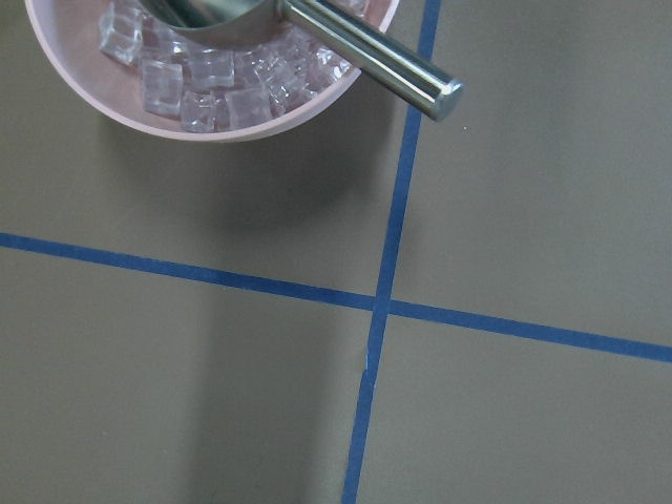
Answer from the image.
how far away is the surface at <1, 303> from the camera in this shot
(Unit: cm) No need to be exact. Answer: 35
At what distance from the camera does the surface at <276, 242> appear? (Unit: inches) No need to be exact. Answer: 13
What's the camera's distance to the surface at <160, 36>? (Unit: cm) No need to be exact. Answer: 29
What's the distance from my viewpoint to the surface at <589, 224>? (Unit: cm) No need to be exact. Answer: 31
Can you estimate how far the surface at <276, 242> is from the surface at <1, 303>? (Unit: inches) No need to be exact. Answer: 8
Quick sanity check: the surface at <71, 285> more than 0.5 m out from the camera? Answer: No
